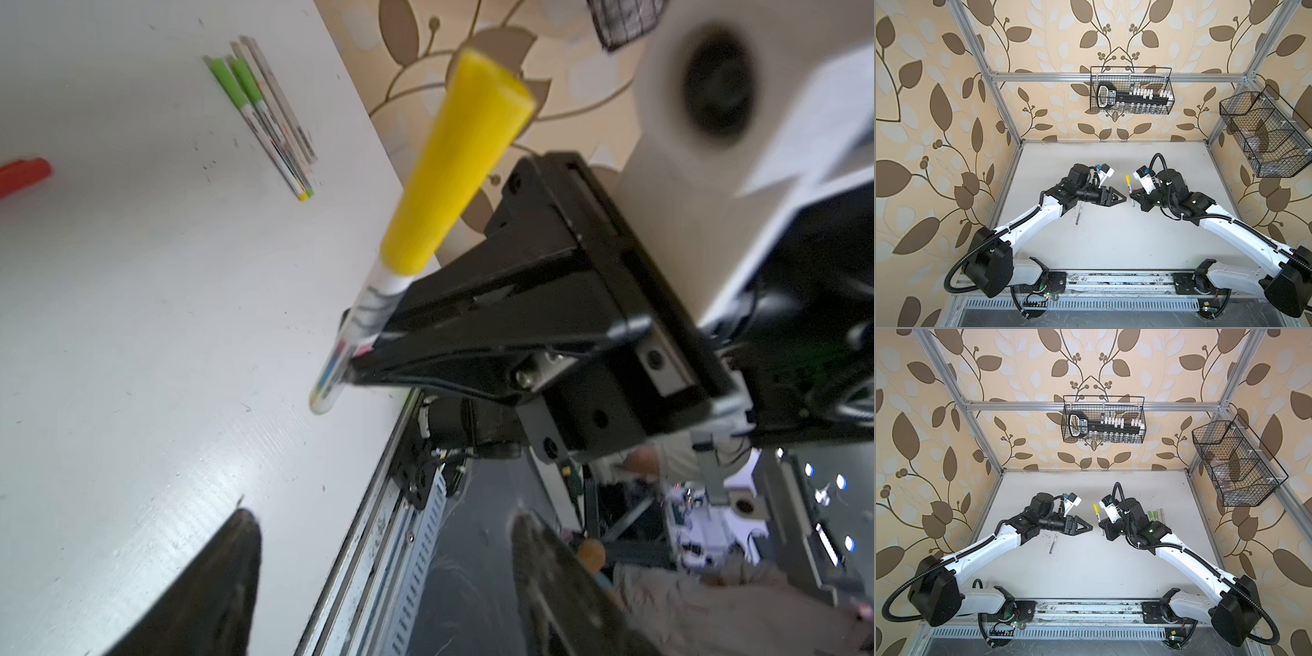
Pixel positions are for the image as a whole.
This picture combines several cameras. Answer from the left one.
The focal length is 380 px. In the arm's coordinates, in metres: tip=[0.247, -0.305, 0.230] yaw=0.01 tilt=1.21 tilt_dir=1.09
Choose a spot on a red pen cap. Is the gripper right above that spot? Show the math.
Red pen cap: at (8, 180)
Going straight down, the gripper lands at: (71, 541)
Offset right in the picture ≈ -0.092 m
Offset up in the picture ≈ 0.168 m
Picture right, in the arm's axes = (cos(yaw), sin(yaw)) = (cos(0.01), sin(0.01)) = (1.000, 0.010)
Picture up, in the arm's axes = (-sin(yaw), cos(yaw)) = (-0.010, 1.000)
Move = offset right · picture right + offset up · picture up = -0.092 · (1.000, 0.010) + 0.168 · (-0.010, 1.000) = (-0.094, 0.167) m
Goal = tip + move = (0.247, -0.305) + (-0.094, 0.167) = (0.153, -0.138) m
Distance to move = √((-0.094)² + 0.167²) = 0.192 m
Lined up (within 0.02 m)? 0.192 ≥ 0.02, so no
